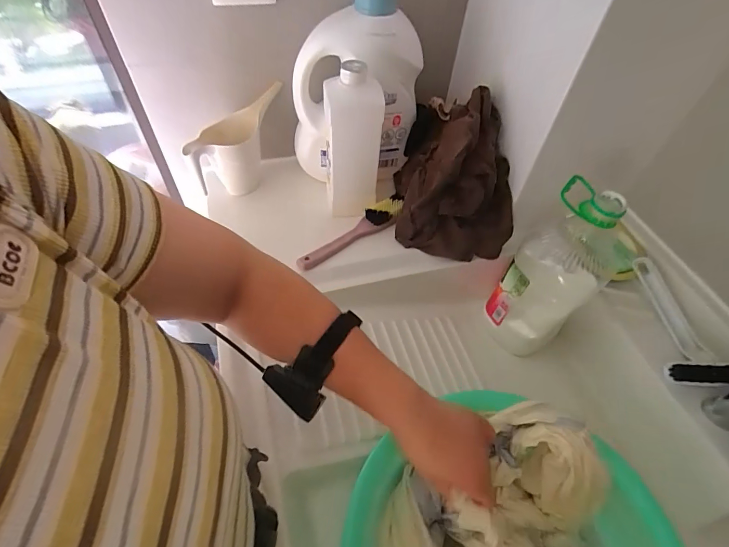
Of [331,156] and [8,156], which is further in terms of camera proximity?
[331,156]

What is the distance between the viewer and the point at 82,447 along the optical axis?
166 mm

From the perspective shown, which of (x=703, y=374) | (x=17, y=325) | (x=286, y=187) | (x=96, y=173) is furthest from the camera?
(x=286, y=187)

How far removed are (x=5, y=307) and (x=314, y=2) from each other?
22.78 inches

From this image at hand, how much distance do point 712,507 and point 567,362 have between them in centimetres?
23.0

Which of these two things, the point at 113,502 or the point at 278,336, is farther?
the point at 278,336

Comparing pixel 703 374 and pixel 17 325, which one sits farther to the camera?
pixel 703 374

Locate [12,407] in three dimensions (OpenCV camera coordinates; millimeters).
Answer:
(-139, 53, 150)

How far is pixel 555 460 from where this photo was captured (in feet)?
1.42

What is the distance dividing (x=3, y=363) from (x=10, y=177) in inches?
3.62

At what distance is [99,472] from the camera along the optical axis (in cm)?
16.8

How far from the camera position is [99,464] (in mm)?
169

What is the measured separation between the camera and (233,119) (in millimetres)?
614

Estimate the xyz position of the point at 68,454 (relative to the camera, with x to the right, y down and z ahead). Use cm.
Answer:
(-12.6, 7.7, 16.0)

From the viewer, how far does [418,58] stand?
22.16 inches

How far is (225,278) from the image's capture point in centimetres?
35.2

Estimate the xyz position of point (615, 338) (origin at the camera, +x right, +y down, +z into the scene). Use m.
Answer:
(0.385, 0.101, 0.588)

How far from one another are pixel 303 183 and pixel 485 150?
31.5cm

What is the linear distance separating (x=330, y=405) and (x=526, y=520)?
26.9 cm

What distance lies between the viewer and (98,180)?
0.24 meters

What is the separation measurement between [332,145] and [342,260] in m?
0.17

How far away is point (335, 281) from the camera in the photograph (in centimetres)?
59.4

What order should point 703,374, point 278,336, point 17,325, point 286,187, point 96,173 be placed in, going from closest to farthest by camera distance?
point 17,325
point 96,173
point 278,336
point 703,374
point 286,187
